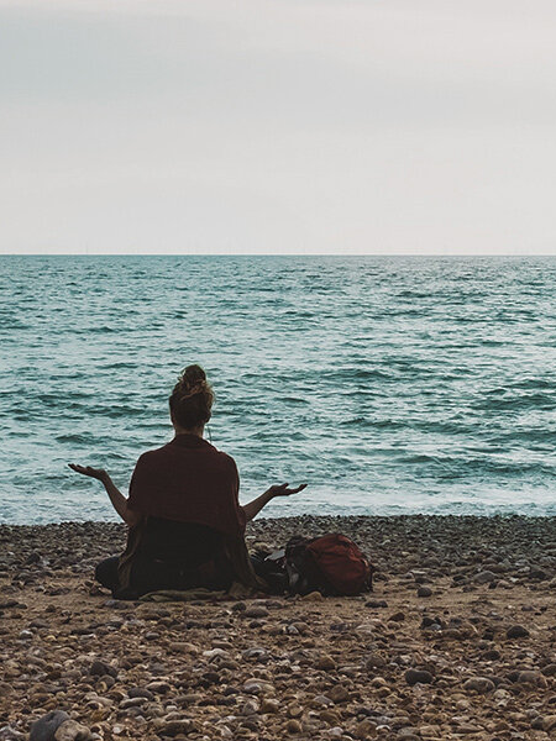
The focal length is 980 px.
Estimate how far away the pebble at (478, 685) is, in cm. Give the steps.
Edge pixels: (464, 682), (494, 688)
True span ≈ 15.9 cm
Apparent span = sqrt((494 - 464)^2 + (688 - 682)^2) = 31 px
Depth = focal length * true span / apparent span = 980 * 15.9 / 31 = 502.6 cm
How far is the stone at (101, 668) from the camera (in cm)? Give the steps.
Edge pixels: (89, 667), (117, 672)
True span ≈ 16.2 cm
Apparent span = sqrt((117 - 89)^2 + (672 - 667)^2) = 28 px
Depth = focal length * true span / apparent span = 980 * 16.2 / 28 = 567.0 cm
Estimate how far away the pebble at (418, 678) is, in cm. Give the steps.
Edge pixels: (404, 678), (433, 675)
True span ≈ 15.8 cm
Apparent span = sqrt((433 - 404)^2 + (678 - 675)^2) = 29 px
Depth = focal length * true span / apparent span = 980 * 15.8 / 29 = 533.9 cm
